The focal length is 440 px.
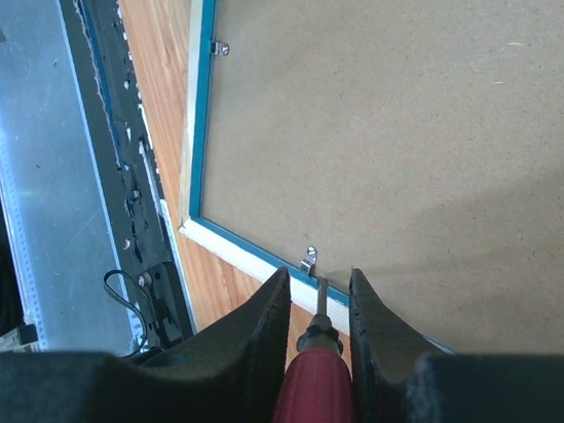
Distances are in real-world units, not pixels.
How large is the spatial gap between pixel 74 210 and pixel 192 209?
293 millimetres

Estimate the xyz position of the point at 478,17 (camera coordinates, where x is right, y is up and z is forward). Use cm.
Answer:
(7.9, 7.8, 17.0)

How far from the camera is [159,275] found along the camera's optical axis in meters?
0.411

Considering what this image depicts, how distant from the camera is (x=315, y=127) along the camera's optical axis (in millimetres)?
243

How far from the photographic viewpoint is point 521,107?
15.9 cm

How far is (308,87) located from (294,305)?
0.415 ft

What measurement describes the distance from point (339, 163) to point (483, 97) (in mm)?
83

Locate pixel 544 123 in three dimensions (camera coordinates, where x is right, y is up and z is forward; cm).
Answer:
(9.8, 3.3, 15.3)

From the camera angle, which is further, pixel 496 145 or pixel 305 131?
pixel 305 131

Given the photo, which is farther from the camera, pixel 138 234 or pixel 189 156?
pixel 138 234

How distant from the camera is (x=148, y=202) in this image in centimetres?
41.5

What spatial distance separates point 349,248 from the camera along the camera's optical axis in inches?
9.05

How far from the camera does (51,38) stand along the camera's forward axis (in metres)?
0.554

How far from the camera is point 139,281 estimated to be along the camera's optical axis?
1.436ft

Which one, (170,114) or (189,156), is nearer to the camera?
(189,156)

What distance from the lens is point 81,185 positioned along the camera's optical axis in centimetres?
53.2

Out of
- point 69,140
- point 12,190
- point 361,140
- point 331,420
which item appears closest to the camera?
point 331,420

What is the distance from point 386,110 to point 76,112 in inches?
16.53

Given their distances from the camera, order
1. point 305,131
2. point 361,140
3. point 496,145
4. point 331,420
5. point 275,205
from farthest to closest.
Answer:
point 275,205 > point 305,131 > point 361,140 > point 496,145 > point 331,420

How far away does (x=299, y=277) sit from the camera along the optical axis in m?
0.254

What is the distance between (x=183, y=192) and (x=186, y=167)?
0.018 m

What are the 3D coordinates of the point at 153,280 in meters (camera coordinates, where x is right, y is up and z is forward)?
(-0.115, -0.064, 0.420)
